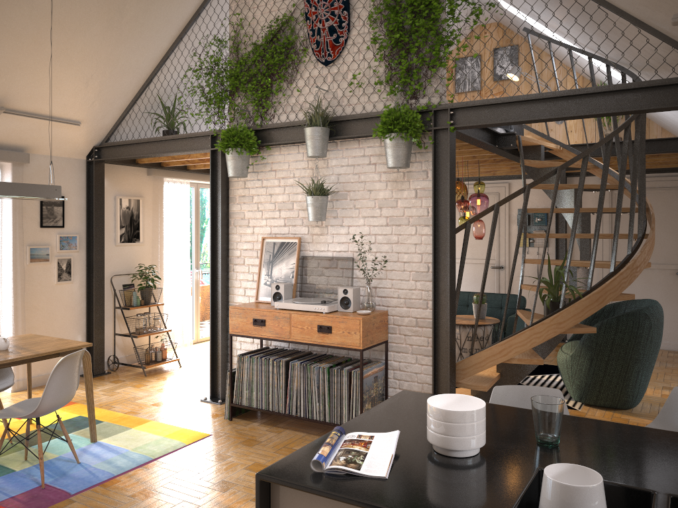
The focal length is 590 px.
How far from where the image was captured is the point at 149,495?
139 inches

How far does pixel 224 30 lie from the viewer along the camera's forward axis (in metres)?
6.08

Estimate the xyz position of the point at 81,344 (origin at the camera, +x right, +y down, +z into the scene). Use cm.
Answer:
(-189, 85, 430)

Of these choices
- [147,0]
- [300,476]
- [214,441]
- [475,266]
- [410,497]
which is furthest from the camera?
[475,266]

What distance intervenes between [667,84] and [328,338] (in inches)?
111

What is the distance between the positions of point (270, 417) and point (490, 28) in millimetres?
6796

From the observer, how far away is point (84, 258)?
6450 mm

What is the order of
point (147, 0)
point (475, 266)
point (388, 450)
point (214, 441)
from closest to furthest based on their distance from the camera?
1. point (388, 450)
2. point (214, 441)
3. point (147, 0)
4. point (475, 266)

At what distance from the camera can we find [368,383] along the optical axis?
4.39 meters

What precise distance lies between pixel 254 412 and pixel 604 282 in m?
3.07

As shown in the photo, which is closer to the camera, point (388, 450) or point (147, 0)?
point (388, 450)

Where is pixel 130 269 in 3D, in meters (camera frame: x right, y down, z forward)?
(-2.48, 0.48, 6.99)

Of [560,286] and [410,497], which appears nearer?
[410,497]

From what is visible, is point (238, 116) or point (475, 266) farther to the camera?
point (475, 266)

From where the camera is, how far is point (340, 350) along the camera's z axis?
4884mm

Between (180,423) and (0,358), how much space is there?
155 centimetres

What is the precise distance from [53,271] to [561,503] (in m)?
5.89

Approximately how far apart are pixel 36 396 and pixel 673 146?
663 centimetres

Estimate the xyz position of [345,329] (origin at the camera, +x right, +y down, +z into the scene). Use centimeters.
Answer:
(5, 74, 433)

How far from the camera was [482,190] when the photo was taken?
662 centimetres

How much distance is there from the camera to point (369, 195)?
187 inches

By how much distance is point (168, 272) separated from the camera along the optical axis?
7.46m

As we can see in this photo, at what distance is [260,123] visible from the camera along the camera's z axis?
5264mm
